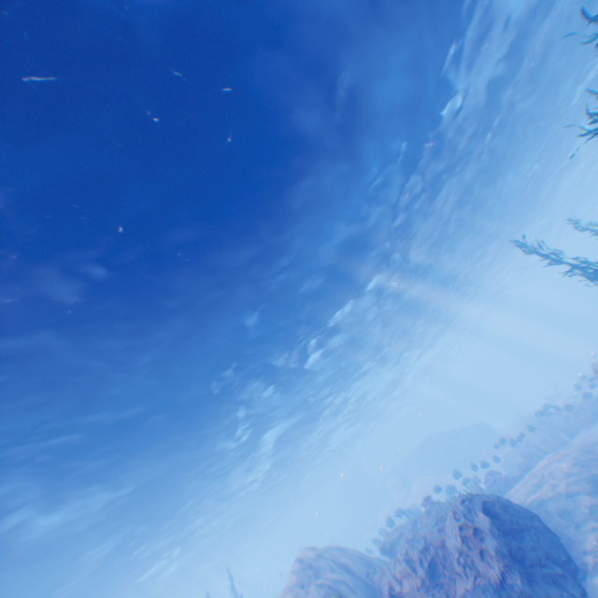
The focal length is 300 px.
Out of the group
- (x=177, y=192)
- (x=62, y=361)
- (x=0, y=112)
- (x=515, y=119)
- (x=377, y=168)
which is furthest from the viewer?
(x=515, y=119)

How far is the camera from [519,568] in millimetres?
7262

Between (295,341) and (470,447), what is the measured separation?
34.1 meters

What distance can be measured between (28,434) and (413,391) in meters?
52.0

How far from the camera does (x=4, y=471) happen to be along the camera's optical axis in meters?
9.90

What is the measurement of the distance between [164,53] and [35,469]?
1372 cm

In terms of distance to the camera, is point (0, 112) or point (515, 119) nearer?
point (0, 112)

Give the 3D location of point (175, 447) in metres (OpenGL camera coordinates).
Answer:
(-6.42, -7.68, -15.50)

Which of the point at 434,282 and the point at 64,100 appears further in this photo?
the point at 434,282

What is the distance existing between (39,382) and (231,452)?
1443 centimetres

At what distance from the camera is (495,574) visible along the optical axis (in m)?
7.19

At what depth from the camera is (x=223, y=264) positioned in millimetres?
10141

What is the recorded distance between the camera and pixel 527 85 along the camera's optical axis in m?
14.6

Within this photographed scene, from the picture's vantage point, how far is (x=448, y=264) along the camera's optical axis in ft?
77.2

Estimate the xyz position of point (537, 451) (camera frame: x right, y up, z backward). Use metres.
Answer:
(16.68, -10.67, -20.89)

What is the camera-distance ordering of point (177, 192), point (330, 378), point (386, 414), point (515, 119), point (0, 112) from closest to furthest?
1. point (0, 112)
2. point (177, 192)
3. point (515, 119)
4. point (330, 378)
5. point (386, 414)

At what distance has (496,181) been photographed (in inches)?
761

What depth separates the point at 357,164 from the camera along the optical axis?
11023 mm

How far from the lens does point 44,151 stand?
19.1 feet

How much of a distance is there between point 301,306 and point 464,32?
38.9 ft

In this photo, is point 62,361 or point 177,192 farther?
point 62,361

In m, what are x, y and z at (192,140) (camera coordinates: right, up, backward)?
(-2.59, 3.84, -7.24)

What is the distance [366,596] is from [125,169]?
1560 cm
